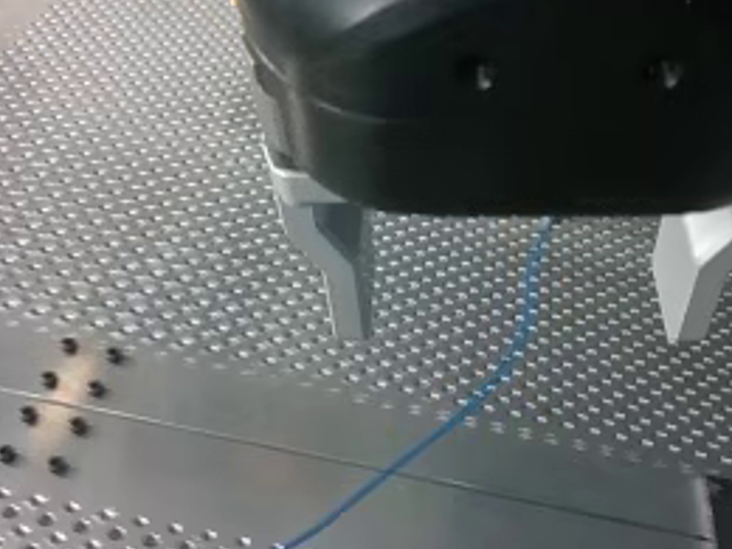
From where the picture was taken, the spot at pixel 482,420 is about 60.1 centimeters away.
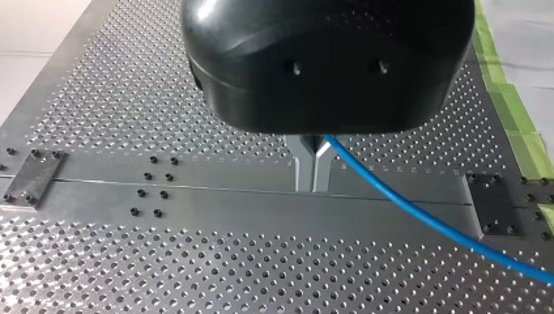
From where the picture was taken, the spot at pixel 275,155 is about 58.8 centimeters away.
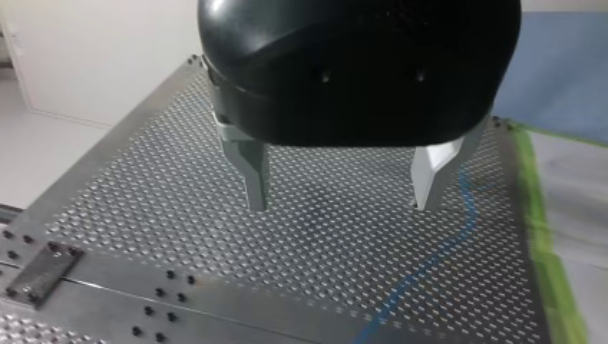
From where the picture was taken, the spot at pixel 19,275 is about 56.2 centimeters away.
